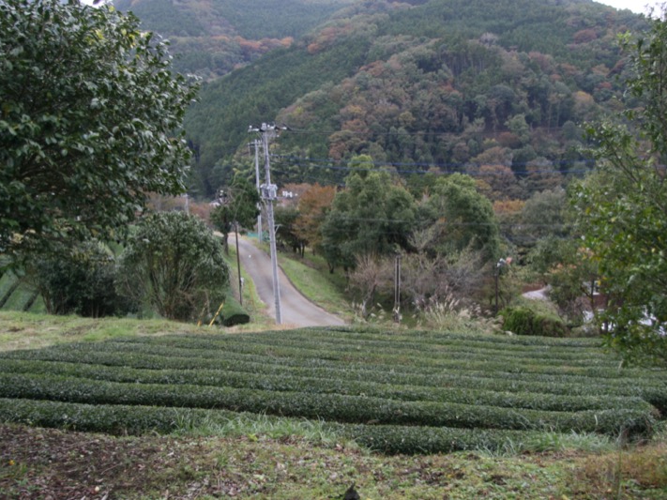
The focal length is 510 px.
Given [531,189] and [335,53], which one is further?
[335,53]

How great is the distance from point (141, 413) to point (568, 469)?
14.1ft

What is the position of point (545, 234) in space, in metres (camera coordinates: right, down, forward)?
(14.66, -1.04, 35.56)

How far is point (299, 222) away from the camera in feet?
128

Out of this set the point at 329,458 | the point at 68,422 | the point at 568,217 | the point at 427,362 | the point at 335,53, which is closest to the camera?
the point at 329,458

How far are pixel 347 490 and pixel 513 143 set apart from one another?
55332mm

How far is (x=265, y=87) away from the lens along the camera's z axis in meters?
64.2

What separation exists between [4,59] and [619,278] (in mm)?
4774

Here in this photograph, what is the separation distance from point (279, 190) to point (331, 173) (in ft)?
19.1

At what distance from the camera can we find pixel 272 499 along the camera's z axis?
3.70 m

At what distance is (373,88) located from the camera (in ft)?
192

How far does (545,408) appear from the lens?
22.0 ft

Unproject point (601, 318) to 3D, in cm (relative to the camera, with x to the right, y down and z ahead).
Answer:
(214, 55, 410)

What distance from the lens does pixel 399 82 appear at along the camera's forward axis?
2333 inches

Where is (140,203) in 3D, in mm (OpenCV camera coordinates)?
(-1900, -461, 5031)

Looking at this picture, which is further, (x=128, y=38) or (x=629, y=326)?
(x=128, y=38)

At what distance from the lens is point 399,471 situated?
4371 mm

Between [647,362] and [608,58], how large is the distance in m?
66.2

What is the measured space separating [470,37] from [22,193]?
78184 mm

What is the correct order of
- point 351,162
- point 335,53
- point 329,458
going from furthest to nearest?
point 335,53
point 351,162
point 329,458

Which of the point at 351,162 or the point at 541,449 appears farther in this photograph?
the point at 351,162

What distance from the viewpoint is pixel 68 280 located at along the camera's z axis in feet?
54.5

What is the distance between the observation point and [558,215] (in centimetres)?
3485
